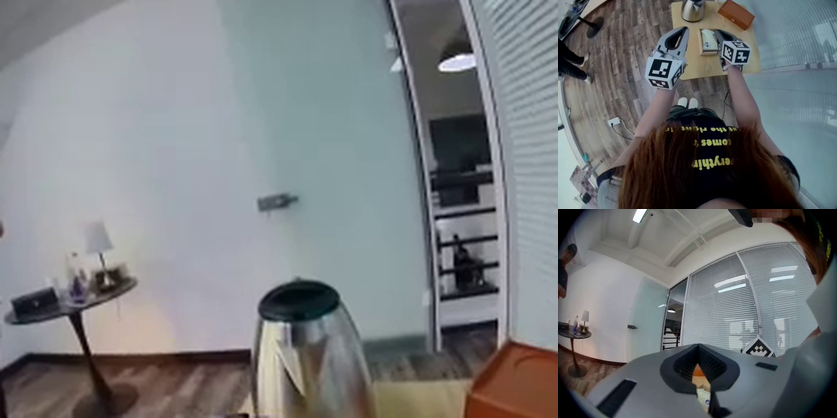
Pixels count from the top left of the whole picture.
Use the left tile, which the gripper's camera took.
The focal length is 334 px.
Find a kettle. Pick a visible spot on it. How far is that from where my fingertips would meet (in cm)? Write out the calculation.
Where the fingertips would meet: at (229, 404), depth ≈ 10.7 cm
Kettle: at (303, 359), depth ≈ 33.3 cm
Ahead = object depth − fingertip depth = 33.3 − 10.7 = 22.6 cm
Right of the fingertips ≈ 6.2 cm
Down from the fingertips ≈ 6.2 cm
Straight-line distance = √(ahead² + right² + down²) = √(22.6² + 6.2² + 6.2²) = 24.2 cm
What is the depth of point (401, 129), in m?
1.61
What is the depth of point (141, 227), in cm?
209.9
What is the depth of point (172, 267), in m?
2.11
